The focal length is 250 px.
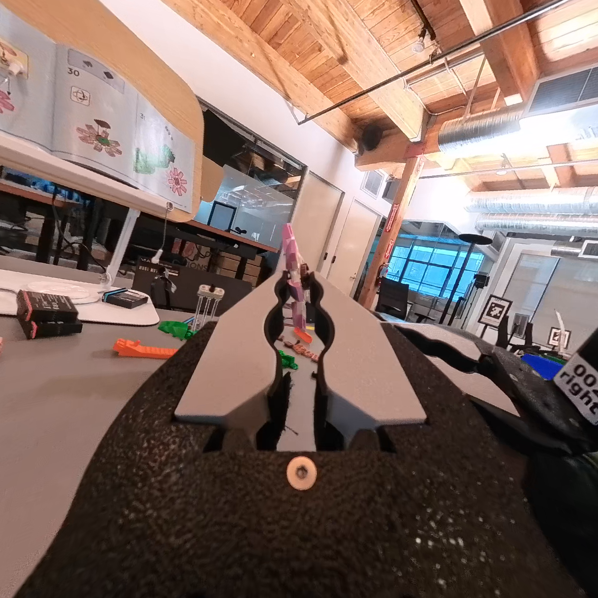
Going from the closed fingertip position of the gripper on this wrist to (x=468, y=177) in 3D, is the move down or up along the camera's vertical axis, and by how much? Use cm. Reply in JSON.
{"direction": "up", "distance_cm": 223.7}

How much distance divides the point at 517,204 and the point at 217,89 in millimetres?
4860

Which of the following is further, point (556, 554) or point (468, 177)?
point (468, 177)

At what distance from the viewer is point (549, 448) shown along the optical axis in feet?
0.480

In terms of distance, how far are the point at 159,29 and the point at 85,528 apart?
4376 mm

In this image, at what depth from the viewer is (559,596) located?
3.9 centimetres

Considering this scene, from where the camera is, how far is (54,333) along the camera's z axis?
0.811 feet

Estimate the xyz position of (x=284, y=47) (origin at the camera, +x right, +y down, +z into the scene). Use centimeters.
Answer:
(-18.6, -329.2, 328.8)

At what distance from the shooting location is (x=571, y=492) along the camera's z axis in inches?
6.79

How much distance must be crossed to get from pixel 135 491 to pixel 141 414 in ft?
0.059

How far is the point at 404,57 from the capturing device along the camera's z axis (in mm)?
2906

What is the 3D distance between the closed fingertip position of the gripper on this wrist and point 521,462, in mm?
195

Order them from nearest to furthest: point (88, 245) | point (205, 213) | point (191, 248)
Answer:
point (88, 245)
point (191, 248)
point (205, 213)

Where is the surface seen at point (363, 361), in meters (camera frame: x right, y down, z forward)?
(0.020, 0.020, 0.079)

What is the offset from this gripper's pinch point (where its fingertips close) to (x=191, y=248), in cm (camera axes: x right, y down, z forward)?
(-140.7, -64.1, 311.9)

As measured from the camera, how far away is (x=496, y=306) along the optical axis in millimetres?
2538

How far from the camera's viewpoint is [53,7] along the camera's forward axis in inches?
10.69

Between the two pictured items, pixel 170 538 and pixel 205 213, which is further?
pixel 205 213

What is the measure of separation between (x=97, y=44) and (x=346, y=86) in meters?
4.378

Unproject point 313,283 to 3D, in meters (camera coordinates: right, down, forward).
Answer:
(0.007, -0.007, 0.123)

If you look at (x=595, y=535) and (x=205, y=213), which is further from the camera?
(x=205, y=213)

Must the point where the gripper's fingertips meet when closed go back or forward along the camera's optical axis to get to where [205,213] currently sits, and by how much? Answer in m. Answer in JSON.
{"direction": "forward", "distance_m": 3.350}

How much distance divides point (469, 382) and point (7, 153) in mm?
438

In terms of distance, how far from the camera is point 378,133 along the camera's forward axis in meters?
4.272

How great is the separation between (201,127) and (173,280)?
0.298 meters

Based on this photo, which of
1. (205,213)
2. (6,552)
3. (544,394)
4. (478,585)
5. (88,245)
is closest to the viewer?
(478,585)

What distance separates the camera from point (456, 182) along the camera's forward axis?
4.657 m
